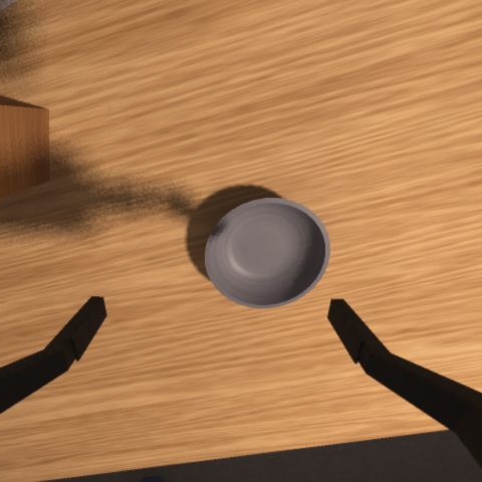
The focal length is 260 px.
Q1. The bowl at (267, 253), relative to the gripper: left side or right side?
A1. right

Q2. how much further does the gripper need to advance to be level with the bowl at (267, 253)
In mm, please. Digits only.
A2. 77

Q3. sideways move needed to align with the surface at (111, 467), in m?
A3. 0.127 to the left

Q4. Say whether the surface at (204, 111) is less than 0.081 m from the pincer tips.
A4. nope

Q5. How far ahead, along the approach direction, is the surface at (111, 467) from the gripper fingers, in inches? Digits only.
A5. 3.7

